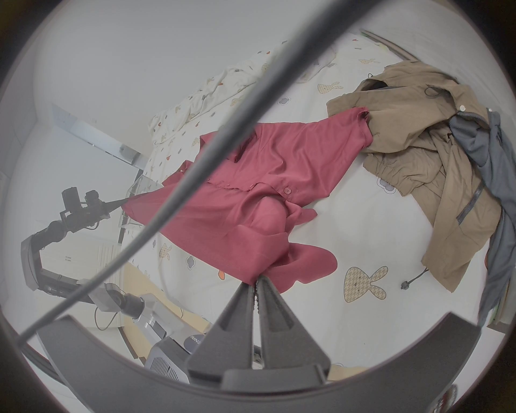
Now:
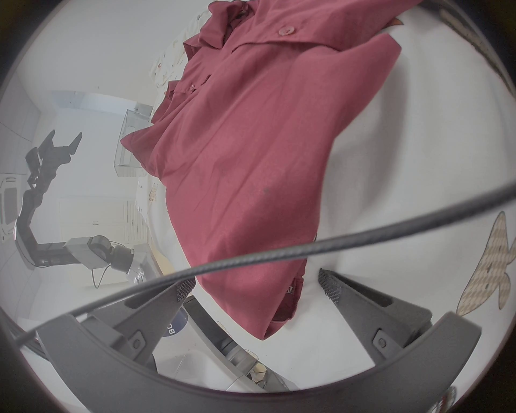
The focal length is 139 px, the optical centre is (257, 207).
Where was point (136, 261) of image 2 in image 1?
[147, 309]
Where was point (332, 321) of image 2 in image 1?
[299, 308]
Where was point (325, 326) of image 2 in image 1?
[297, 311]
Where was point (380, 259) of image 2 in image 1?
[308, 284]
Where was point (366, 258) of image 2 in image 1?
[304, 285]
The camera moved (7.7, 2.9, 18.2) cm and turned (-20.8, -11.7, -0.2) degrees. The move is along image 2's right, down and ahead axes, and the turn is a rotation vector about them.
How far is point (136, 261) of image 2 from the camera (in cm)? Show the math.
In image 1: (147, 309)
Lens distortion: too large to triangulate
Depth ≈ 33.6 cm
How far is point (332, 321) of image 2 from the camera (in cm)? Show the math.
In image 1: (299, 308)
Lens distortion: too large to triangulate
Depth ≈ 6.7 cm
